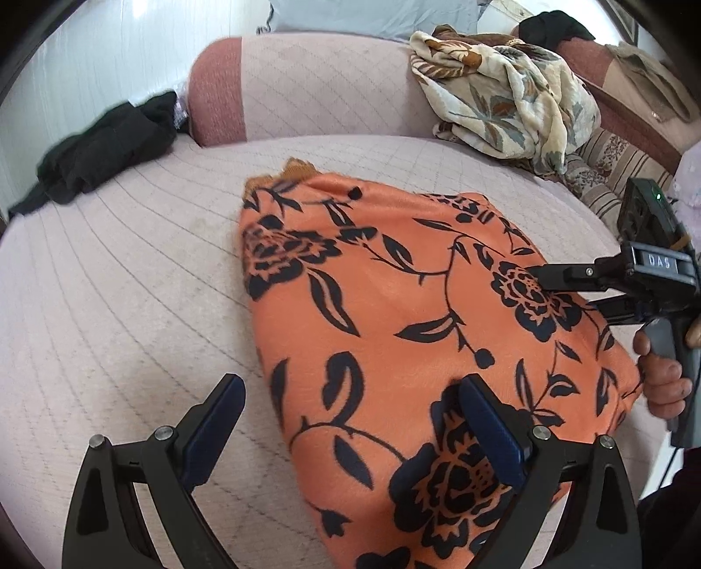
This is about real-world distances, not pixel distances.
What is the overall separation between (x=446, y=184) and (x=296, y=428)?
32.7cm

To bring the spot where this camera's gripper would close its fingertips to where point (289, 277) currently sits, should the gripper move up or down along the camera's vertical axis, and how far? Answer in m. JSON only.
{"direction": "up", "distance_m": 0.046}

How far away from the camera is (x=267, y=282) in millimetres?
127

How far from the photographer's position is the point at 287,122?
37.0 cm

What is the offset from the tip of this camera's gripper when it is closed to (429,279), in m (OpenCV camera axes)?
(0.043, -0.046, 0.007)

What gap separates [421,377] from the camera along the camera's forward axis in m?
0.100

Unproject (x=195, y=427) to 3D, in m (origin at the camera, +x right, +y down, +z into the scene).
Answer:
(-0.050, 0.041, 0.070)

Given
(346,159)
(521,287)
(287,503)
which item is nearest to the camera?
(287,503)

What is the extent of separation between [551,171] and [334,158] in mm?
399

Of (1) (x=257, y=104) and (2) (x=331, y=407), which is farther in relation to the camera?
(1) (x=257, y=104)

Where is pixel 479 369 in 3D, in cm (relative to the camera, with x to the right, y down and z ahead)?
(5.8, 3.1, 10.7)

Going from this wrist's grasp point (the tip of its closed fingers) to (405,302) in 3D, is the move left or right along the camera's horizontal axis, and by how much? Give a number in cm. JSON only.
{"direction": "right", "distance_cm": 2.7}

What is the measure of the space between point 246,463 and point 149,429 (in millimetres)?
62

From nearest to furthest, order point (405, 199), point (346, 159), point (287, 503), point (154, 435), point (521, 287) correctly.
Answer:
point (154, 435) < point (287, 503) < point (521, 287) < point (405, 199) < point (346, 159)

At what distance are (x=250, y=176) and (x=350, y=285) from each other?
9.11 inches

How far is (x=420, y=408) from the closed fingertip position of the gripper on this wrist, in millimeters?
47

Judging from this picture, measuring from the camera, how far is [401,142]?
0.394 meters

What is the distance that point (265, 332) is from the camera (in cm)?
11.2

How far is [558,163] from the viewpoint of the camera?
0.318 m

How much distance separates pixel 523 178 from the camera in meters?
0.384

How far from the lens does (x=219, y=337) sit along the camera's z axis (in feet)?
0.502

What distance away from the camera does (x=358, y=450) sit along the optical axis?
8.0cm

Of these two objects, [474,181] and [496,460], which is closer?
[496,460]

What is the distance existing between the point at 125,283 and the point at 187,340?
8.9 centimetres

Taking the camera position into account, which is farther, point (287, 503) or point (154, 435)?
point (287, 503)

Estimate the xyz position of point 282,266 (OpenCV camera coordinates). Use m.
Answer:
(-0.033, -0.017, 0.130)

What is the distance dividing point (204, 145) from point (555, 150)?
60.6 cm
